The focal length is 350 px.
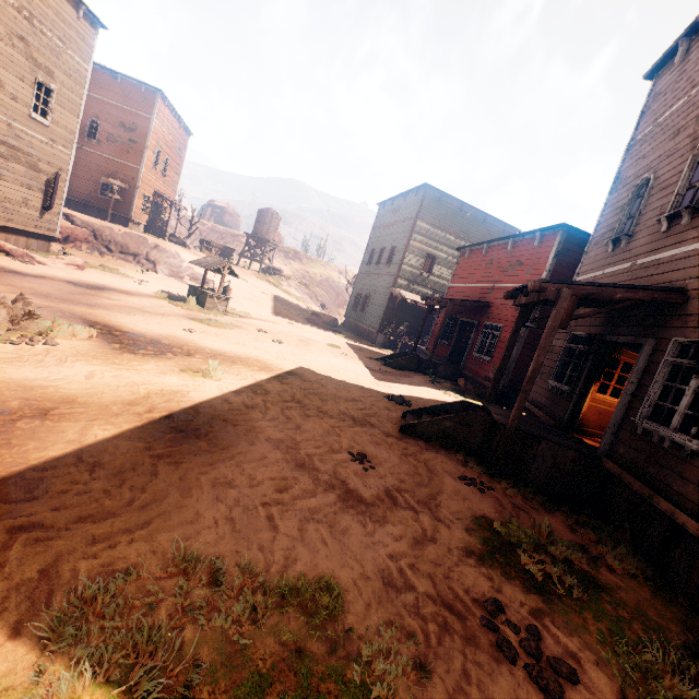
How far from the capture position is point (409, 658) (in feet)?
8.39

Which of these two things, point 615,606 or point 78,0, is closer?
point 615,606

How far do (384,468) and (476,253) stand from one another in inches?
611

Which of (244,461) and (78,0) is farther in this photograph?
(78,0)

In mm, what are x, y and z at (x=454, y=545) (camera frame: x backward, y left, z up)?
(-4055, -1223, -2274)

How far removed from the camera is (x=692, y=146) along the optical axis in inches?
279

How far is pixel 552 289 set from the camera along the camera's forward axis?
20.5 feet

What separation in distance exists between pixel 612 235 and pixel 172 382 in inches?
439

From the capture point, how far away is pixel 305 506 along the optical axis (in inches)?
153

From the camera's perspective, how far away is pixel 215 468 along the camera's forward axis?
13.4 ft

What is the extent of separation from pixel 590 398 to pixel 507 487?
3542mm

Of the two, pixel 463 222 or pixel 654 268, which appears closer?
pixel 654 268

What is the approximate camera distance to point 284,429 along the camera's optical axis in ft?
18.7

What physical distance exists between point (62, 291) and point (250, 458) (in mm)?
10037

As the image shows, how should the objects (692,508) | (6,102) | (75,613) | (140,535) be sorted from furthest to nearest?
(6,102), (692,508), (140,535), (75,613)

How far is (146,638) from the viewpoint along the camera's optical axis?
207 centimetres

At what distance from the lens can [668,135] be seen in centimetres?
816

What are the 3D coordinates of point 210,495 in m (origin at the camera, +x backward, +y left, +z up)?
(-3.62, 1.44, -1.51)

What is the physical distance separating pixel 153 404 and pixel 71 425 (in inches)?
44.9

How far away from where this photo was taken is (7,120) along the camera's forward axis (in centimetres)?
1405

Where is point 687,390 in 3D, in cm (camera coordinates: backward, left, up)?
(-523, -506, -61)

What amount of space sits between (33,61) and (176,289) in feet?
34.3

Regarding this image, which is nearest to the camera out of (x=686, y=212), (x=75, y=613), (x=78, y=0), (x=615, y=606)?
(x=75, y=613)
